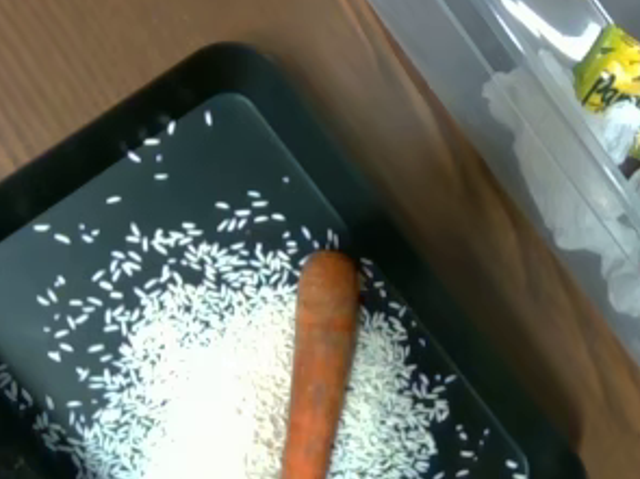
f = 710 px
What depth would a depth sensor at the camera report for the point at (267, 328)? (in centimetres)
The point at (267, 328) sits about 33.2 centimetres away.
Where along the depth axis is the point at (602, 319), counting from the camera? (in centimetres)
About 36.5 centimetres.
Compute the depth of the point at (395, 313) in camera coordinates. (in centimetres)
I'd say 34.4 centimetres.
From this vantage point, how far off is the point at (267, 167)? (in centimetres)
Close to 34.1 centimetres.
